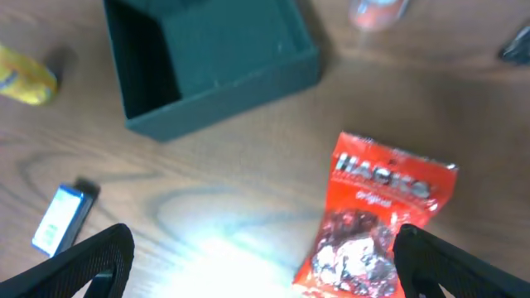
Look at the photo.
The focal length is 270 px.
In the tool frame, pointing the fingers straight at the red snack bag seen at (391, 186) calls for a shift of 121 mm right and 67 mm down.
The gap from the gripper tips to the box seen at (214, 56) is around 301 mm.
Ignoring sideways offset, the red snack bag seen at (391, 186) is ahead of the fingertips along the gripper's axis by 144 mm.
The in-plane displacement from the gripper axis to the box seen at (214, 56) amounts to 65 mm left and 34 mm up.
